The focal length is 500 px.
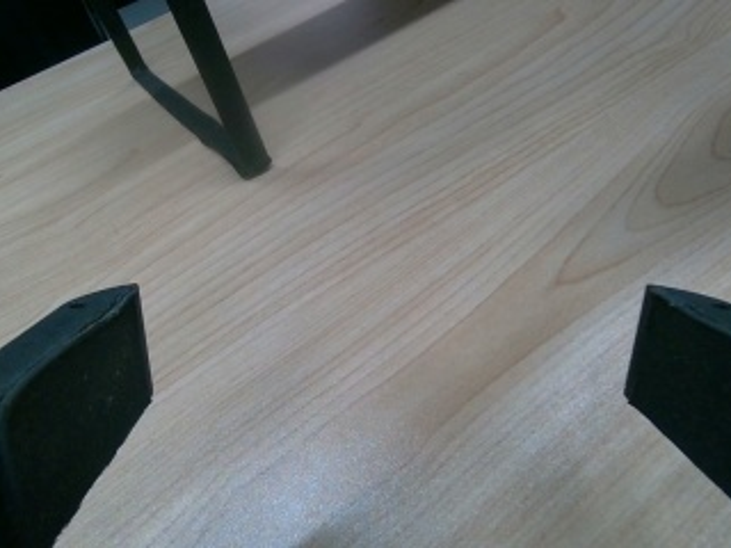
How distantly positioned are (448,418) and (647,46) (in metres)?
0.227

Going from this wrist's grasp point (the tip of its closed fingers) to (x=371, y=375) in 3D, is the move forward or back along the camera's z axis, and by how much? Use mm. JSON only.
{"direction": "forward", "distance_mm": 43}

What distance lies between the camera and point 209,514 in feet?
0.447

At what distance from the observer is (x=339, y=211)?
0.215 metres

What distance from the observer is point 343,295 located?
0.597ft

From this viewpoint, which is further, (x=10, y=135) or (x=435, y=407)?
(x=10, y=135)

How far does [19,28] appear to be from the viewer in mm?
1281

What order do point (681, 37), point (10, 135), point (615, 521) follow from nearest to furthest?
point (615, 521) < point (681, 37) < point (10, 135)

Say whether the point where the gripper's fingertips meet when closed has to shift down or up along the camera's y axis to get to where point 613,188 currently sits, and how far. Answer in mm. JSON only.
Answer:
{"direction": "up", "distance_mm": 40}

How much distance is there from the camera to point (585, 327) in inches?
6.07

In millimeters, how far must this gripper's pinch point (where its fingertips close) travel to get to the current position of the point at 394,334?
53

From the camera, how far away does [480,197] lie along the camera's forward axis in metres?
0.204

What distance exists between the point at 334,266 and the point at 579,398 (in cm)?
9.6

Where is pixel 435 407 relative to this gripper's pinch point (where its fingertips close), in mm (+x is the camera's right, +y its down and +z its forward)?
(17, 31, 31)

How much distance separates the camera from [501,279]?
0.567 feet

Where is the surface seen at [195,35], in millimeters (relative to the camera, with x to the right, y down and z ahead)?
(-65, -91, 185)

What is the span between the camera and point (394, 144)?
0.241 metres

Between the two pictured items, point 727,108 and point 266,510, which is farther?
point 727,108

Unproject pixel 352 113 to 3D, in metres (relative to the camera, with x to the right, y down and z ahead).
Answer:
(-0.007, -0.088, 0.270)

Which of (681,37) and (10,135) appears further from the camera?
(10,135)

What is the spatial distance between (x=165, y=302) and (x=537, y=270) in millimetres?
143

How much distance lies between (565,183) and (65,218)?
0.241 m

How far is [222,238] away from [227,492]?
0.113 meters

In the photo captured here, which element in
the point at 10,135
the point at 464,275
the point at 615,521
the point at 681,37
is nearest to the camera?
the point at 615,521

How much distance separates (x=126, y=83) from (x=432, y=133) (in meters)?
0.250

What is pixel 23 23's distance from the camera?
1.284 metres

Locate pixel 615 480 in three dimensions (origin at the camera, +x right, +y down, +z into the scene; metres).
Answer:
(0.061, 0.050, 0.124)
